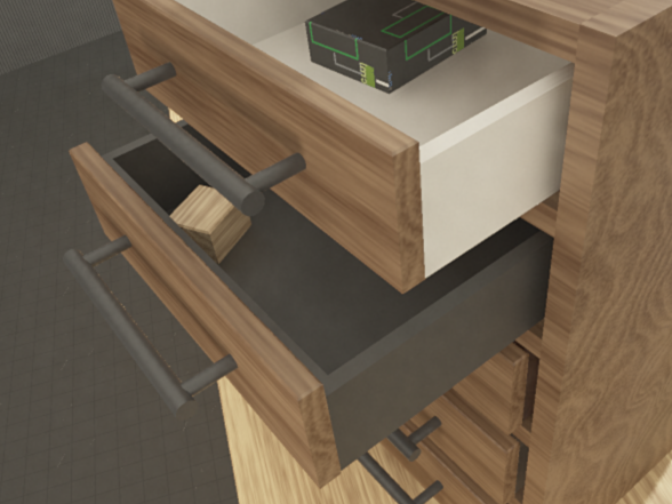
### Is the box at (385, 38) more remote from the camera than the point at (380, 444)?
No.

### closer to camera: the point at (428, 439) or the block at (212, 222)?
The block at (212, 222) is in front.

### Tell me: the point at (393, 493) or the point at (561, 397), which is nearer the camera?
The point at (561, 397) is closest.

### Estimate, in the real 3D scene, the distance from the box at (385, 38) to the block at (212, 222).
Somewhere around 14.5 cm.

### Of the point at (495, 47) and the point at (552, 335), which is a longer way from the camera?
The point at (495, 47) is more distant.

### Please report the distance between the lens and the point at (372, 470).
About 56.4 cm from the camera.

